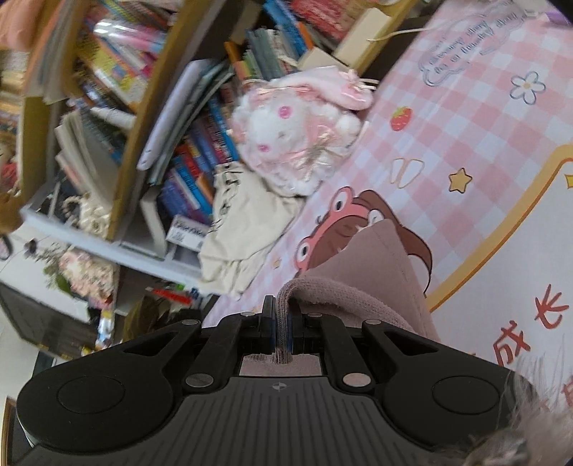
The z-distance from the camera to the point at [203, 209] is 0.613 m.
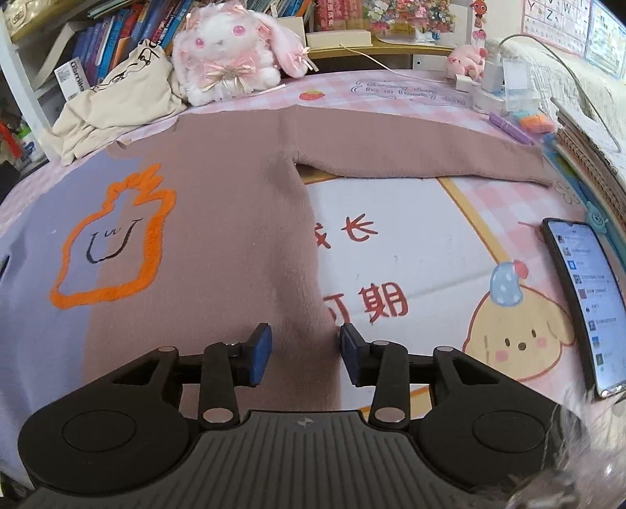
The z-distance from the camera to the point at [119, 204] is 0.270 m.
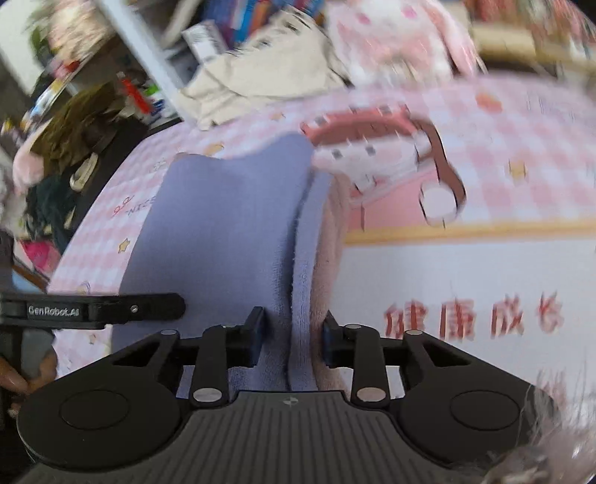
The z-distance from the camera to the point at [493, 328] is 0.141 m.
